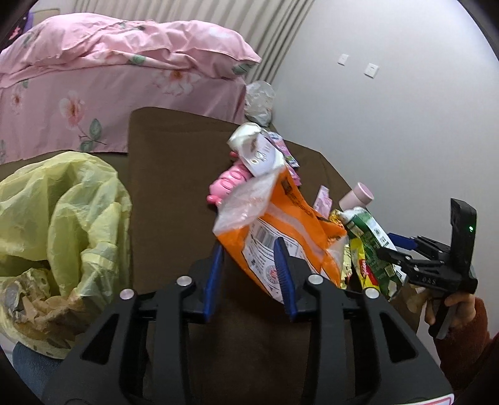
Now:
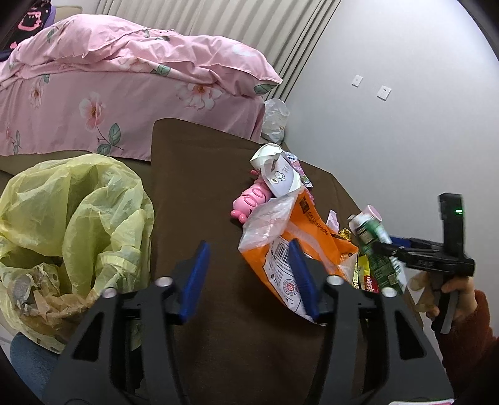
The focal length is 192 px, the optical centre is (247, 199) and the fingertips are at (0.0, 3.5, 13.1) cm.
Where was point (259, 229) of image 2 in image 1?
[237, 209]
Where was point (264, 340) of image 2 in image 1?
[247, 332]
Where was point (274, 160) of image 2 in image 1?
[252, 139]
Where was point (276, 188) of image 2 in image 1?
[255, 169]
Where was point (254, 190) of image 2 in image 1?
[232, 172]
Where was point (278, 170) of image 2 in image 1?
[258, 150]
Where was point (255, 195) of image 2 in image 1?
[233, 178]
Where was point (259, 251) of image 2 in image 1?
[237, 234]
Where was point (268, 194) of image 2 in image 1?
[247, 176]
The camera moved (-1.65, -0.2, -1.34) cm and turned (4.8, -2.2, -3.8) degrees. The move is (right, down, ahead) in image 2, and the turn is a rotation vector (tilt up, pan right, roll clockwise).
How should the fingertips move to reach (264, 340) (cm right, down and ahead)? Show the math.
In image 1: (247, 332)
Lens distortion: too large to triangulate
Depth by eye ≈ 13.2 cm
Right of the camera ≈ 1.4 cm
Down from the camera ≈ 12.2 cm
Offset = (right, down, depth) - fingertips = (1.4, 12.2, 13.2) - (0.0, 3.5, 13.1) = (1.4, 8.7, 0.1) cm
Is that point where the fingertips would close? no
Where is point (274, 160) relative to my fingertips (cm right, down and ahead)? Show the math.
In image 1: (252, 139)
Lens distortion: small
Corrected for the turn = (252, 139) rotated by (-4.8, 2.2, 3.8) degrees = (263, 157)
Disparity in x = 263 - 274 = -11 px
Pixels from centre = 263 - 247 = 16 px
Depth = (focal length * move right - pixels from centre * move ahead) / disparity = (192 * (-1.65) - 16 * (-1.34)) / (-11) = (-316.8 - (-21.44)) / (-11) = -295.36 / (-11) = 26.9 cm
Right of the camera = (x - centre x) * depth / focal length = (274 - 247) * 26.9 / 192 = 3.8 cm
Down from the camera = (y - centre y) * depth / focal length = (160 - 199) * 26.9 / 192 = -5.5 cm
Offset = (right, down, depth) - fingertips = (3.8, -5.5, 26.9) - (0.0, 3.5, 13.1) = (3.8, -9.0, 13.8) cm
Is that point where the fingertips would close? no
